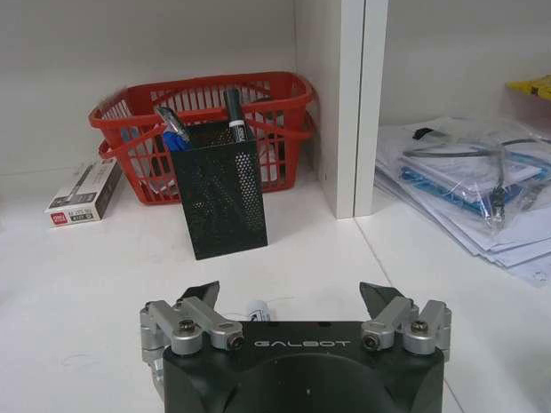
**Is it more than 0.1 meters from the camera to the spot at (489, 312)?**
Yes

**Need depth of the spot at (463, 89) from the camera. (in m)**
0.560 meters

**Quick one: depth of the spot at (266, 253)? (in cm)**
33.0 centimeters

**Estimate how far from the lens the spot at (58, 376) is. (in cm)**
23.3 centimeters

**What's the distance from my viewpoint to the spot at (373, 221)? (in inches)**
14.2 inches

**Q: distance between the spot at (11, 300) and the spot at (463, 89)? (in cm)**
65.4 centimeters

